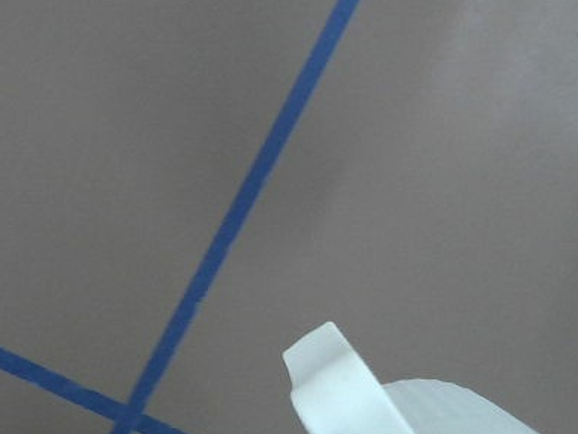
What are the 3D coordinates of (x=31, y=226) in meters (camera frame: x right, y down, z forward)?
(-0.126, 0.005, 0.335)

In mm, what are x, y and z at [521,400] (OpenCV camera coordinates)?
(126, 100, 370)

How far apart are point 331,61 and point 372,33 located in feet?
0.085

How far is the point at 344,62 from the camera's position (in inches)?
13.99

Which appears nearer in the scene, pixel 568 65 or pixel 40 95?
pixel 40 95

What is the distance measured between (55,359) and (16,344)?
2.0 cm

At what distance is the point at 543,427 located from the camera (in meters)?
0.372

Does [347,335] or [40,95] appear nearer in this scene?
[40,95]

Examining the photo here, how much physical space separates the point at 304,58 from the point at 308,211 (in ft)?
0.255

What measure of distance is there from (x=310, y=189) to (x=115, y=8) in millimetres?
130

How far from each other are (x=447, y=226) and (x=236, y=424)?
0.151 metres

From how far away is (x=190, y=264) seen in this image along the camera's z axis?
34.6cm

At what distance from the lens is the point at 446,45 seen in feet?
1.192

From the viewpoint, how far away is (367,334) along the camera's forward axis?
0.358 meters

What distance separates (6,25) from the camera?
33.3 cm

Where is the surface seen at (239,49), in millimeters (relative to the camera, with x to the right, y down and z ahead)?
(-25, -84, 348)

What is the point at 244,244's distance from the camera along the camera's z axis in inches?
13.75

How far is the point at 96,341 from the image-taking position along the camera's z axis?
1.113ft

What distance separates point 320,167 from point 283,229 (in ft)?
0.121

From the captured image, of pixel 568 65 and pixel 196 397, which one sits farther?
pixel 568 65

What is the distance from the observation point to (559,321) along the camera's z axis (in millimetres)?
373
